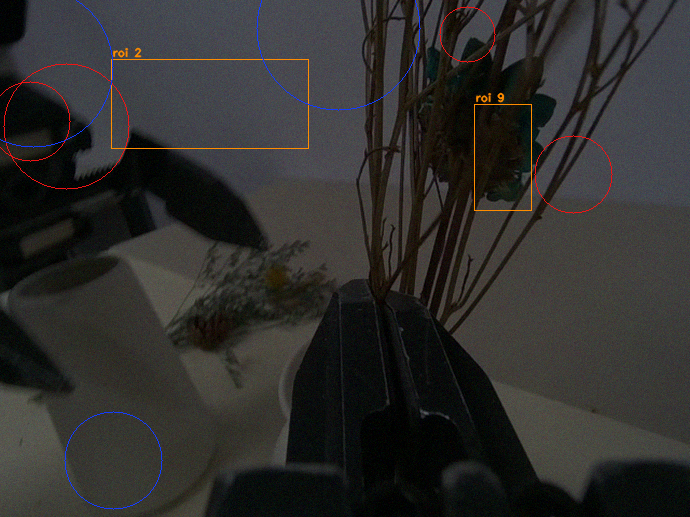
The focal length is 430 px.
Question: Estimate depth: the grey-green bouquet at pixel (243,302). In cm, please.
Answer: 41.5 cm.

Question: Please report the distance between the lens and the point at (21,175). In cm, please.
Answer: 14.0 cm.

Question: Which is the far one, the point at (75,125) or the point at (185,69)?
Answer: The point at (185,69).

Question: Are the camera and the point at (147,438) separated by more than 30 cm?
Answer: No.

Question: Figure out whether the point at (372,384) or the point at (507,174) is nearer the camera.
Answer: The point at (372,384).

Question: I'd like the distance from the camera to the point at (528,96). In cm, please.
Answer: 9.8 cm.

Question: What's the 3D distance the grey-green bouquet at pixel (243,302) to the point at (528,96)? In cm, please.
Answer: 35.5 cm.

